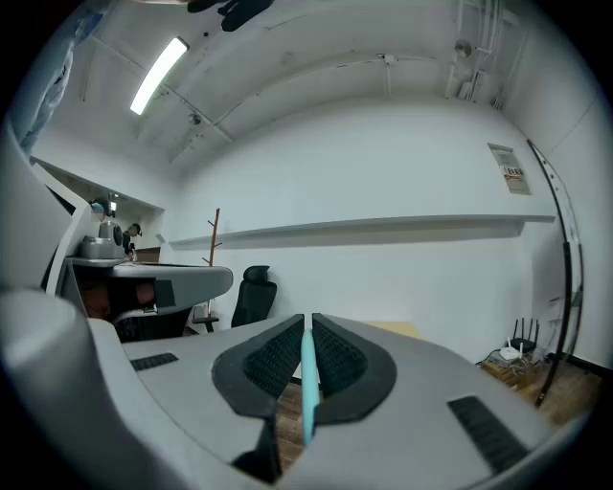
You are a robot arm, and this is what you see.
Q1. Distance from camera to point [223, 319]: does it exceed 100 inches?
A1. no

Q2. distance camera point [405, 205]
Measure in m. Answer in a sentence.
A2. The distance from the camera to point [405, 205] is 0.917 metres.

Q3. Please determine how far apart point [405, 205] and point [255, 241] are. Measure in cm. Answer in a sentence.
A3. Between point [405, 205] and point [255, 241], the distance is 145.9 centimetres.

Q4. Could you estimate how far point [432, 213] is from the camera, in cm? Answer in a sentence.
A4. Point [432, 213] is at a depth of 83.0 centimetres.

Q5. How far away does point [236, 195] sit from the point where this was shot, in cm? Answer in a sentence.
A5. In this image, the depth of point [236, 195] is roughly 160.4 centimetres.

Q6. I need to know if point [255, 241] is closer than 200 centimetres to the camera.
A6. yes

